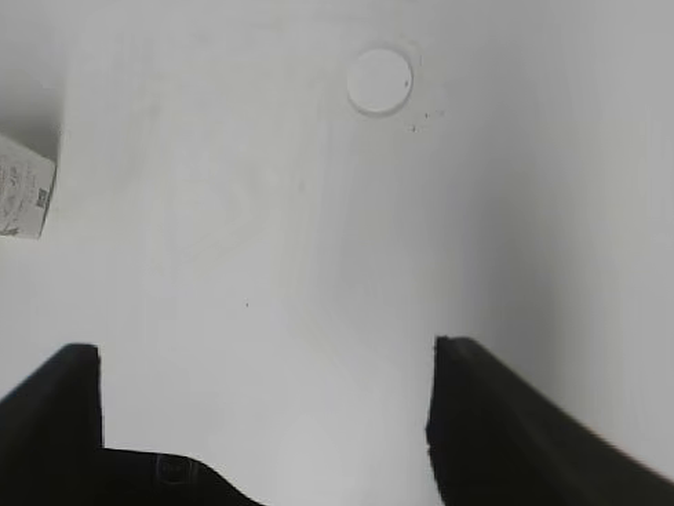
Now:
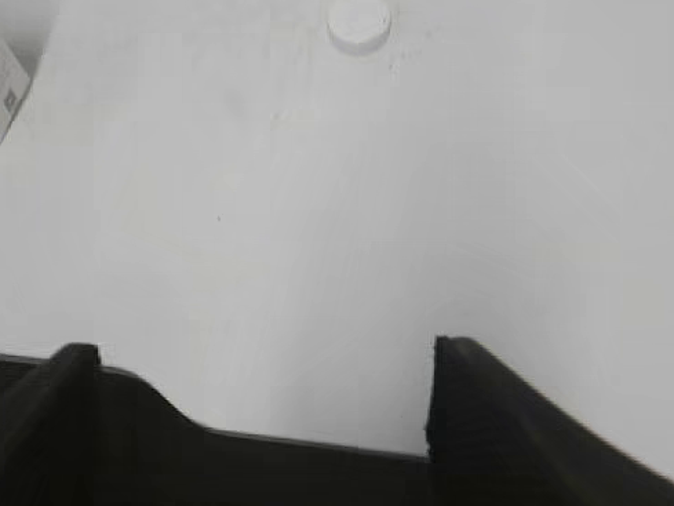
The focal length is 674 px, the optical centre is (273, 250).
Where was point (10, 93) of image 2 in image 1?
[40, 193]
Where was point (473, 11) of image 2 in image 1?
[501, 55]
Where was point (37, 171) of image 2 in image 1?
[79, 264]
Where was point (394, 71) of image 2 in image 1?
[417, 135]
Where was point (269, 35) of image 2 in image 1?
[286, 94]
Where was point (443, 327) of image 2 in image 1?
hidden
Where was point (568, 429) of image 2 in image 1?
on the gripper
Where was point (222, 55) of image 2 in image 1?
[240, 123]
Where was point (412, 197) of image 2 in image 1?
[436, 283]
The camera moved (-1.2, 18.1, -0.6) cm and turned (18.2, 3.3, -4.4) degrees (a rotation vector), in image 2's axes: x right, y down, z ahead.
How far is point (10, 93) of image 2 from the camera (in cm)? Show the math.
Same point in image 1: (40, 193)
Lens distortion: small
With the camera's turn undone = (40, 193) rotated by (-18.2, -3.3, 4.4) degrees = (-13, 391)
Parallax in y = 391 − 93 = 298 px
Pixels from centre = 391 − 250 = 141 px
Depth = (focal length × move down − pixels from centre × move ahead) / parallax = (674 × 18.1 − 141 × (-0.6)) / 298 = (12199.4 − (-84.6)) / 298 = 12284 / 298 = 41.2 cm
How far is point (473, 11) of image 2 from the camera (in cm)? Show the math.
Same point in image 1: (501, 55)
Lens distortion: small
With the camera's turn undone = (501, 55) rotated by (-18.2, -3.3, 4.4) degrees = (457, 291)
Parallax in y = 291 − 11 = 280 px
Pixels from centre = 291 − 250 = 41 px
Depth = (focal length × move down − pixels from centre × move ahead) / parallax = (674 × 18.1 − 41 × (-0.6)) / 280 = (12199.4 − (-24.6)) / 280 = 12224 / 280 = 43.7 cm
